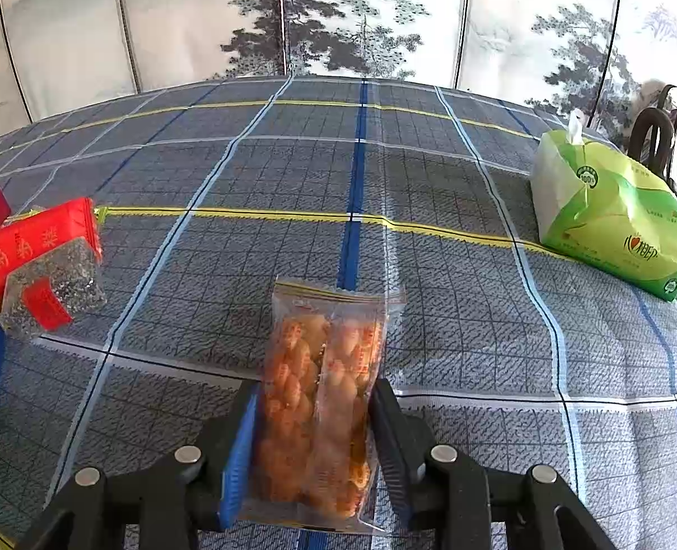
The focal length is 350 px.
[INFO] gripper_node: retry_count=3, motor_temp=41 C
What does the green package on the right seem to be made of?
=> Soft, thin plastic
What's the depth of point 88,411 in this frame? Use a full sentence.
=> The camera sees point 88,411 at a depth of 110 millimeters.
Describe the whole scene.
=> A black two-fingered gripper is at a clear packet of orange-brown food on a grey-blue plaid cloth. A red and clear package lies to the left, and a green and white package sits to the right. Behind the cloth are pale panels decorated with trees.
Next, the distance between the checked blue-grey tablecloth @ 358,179 and point 273,535. Use a full sentence.
=> Taking depth into account, the checked blue-grey tablecloth @ 358,179 and point 273,535 are 213 millimeters apart.
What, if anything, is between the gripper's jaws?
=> A clear plastic packet of orange-brown food is between the jaws.
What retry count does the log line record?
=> 3 retries
